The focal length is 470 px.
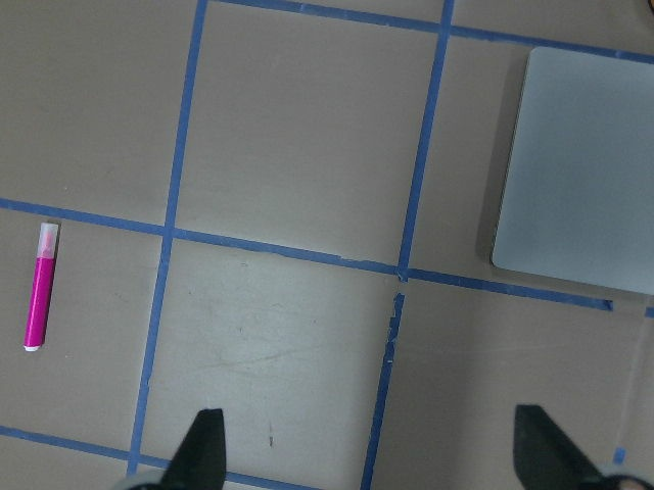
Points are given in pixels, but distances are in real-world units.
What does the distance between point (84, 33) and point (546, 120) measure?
46.6 centimetres

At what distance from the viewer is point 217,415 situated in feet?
0.43

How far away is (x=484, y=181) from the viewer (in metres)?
0.46

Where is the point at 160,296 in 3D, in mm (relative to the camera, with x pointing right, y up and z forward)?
(-173, -51, 485)

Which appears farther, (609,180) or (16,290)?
(16,290)

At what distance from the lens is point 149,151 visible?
0.48 meters

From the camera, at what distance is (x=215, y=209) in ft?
1.57

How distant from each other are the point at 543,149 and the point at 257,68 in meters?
0.29

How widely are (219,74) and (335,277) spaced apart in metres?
0.23

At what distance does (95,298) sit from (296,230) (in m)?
0.22

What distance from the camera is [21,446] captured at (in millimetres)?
500

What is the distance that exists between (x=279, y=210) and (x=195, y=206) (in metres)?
0.09

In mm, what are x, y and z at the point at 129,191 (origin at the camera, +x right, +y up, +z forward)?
(-204, 57, 482)

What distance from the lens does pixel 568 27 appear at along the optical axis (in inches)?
17.78

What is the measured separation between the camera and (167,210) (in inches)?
18.92

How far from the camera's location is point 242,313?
482mm

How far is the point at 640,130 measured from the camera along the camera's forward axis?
17.71 inches

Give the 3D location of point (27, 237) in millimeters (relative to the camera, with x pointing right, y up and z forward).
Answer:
(-314, 10, 490)

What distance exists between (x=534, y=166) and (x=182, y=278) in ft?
1.20
